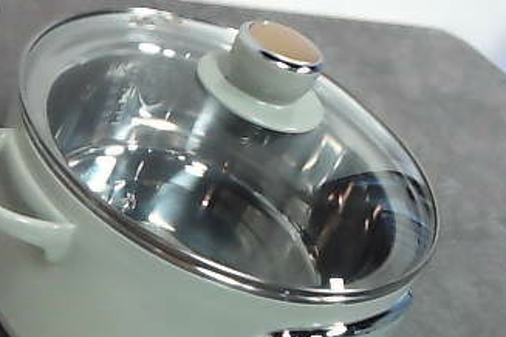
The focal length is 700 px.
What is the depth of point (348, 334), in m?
0.328
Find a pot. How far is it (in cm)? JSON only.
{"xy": [194, 207], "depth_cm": 47.5}
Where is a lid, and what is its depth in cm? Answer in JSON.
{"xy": [259, 201], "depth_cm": 46.7}
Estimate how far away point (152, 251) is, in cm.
29.8
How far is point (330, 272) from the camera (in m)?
0.428
